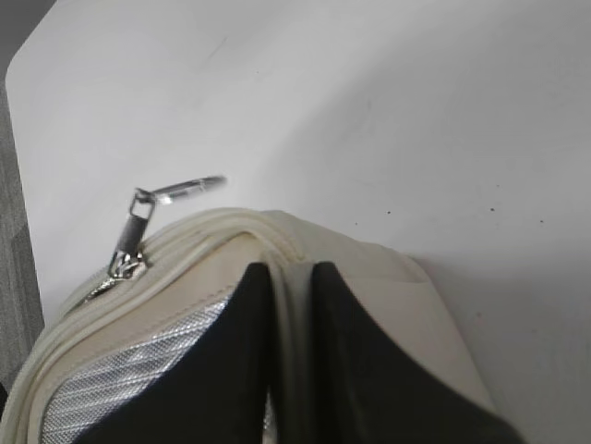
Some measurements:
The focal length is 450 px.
Please verify whether the lens is less than 40 cm from the spot at (524,366). Return a boolean.
True
How far is the spot at (524,78) from where the picture was taken, in centimeters?
22.9
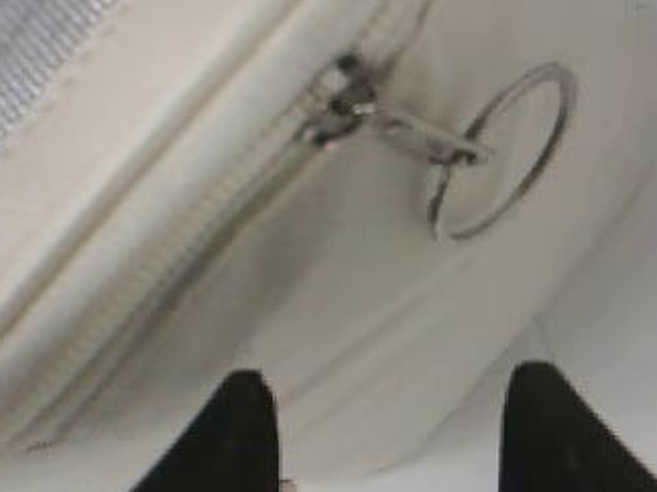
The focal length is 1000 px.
Please verify whether the lens is less than 8 cm from the spot at (45,137). Return a boolean.
False
How far is the spot at (88,301) from where the picture was taken, in centimeters?
11.6
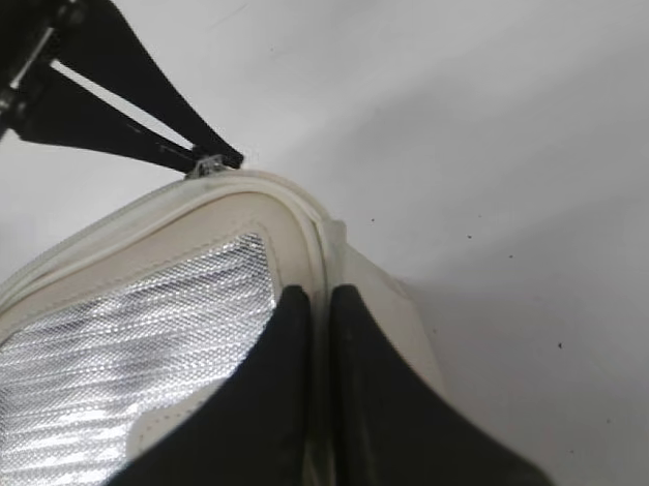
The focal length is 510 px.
Please verify whether the lens is less than 20 cm from the spot at (254,111). Return a boolean.
False
How far is the spot at (415,275) from where the picture was taken, in centimeters?
27.0
